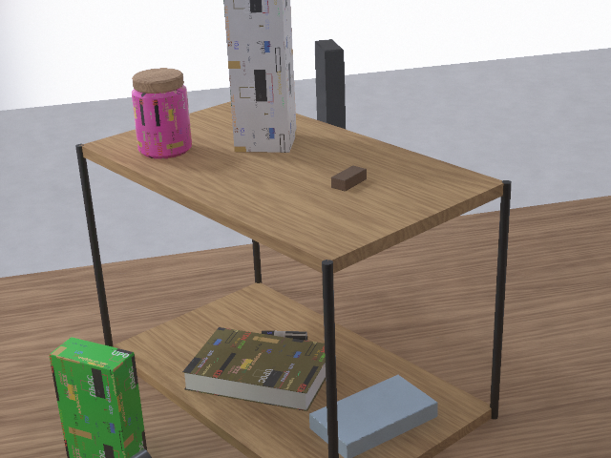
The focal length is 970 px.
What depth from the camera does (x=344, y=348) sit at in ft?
4.471

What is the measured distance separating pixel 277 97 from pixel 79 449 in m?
0.481

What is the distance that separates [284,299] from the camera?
58.98 inches

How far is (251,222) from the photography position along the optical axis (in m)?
1.021

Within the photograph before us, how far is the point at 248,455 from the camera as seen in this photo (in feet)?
3.855

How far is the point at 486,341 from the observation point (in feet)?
4.577

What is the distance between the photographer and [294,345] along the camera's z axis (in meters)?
1.322

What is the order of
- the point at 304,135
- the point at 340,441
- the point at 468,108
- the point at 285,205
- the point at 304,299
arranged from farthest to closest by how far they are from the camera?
the point at 468,108
the point at 304,299
the point at 304,135
the point at 340,441
the point at 285,205

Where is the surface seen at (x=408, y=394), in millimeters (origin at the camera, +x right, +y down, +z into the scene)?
(129, 208, 1218)

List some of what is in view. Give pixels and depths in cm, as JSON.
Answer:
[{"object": "book", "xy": [259, 368], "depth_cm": 127.4}, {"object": "box", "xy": [376, 415], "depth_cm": 118.1}]

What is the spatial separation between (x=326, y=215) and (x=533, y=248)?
0.725m

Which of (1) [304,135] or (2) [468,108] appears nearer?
(1) [304,135]

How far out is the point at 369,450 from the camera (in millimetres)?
1156

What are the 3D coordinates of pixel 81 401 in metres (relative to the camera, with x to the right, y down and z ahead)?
(-0.255, 0.196, 1.101)

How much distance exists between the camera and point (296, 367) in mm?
1273

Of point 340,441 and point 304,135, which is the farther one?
point 304,135

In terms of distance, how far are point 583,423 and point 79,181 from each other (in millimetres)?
3367

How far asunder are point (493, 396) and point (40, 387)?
0.611 m
